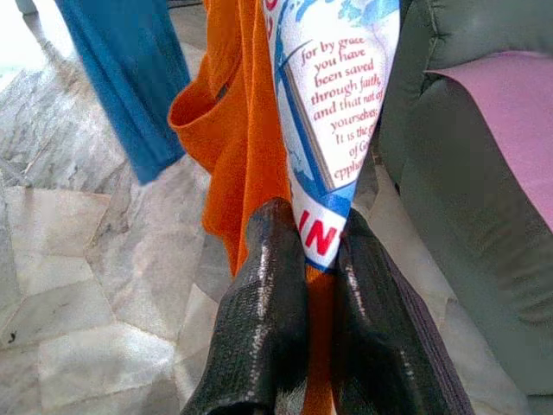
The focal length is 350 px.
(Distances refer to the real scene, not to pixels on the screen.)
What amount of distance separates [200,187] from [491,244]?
725 mm

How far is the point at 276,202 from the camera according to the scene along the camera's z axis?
0.08 metres

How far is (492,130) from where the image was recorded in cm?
53.9

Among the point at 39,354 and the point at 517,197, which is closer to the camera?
the point at 517,197

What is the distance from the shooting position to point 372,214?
3.128ft

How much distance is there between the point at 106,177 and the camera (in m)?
1.04

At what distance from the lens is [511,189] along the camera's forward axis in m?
0.53

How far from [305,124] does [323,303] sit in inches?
1.37

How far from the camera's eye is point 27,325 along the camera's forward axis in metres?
0.81

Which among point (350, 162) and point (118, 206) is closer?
point (350, 162)

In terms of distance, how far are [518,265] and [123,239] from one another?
33.90 inches

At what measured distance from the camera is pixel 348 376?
0.208ft

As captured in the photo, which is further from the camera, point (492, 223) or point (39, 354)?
point (39, 354)

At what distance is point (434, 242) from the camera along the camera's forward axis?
0.82m

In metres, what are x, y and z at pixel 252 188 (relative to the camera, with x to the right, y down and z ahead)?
(-0.008, -0.005, 0.118)

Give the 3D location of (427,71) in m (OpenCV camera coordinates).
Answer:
(0.284, -0.246, 0.657)

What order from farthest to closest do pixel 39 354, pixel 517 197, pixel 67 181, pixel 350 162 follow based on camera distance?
pixel 67 181 → pixel 39 354 → pixel 517 197 → pixel 350 162

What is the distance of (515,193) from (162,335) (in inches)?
28.98

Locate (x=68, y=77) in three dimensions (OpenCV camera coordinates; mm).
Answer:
(-777, -471, 1322)

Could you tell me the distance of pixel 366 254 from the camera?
0.07 meters

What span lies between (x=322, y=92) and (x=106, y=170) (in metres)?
1.12

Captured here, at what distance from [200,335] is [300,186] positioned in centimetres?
79.4

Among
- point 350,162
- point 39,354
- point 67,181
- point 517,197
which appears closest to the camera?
point 350,162
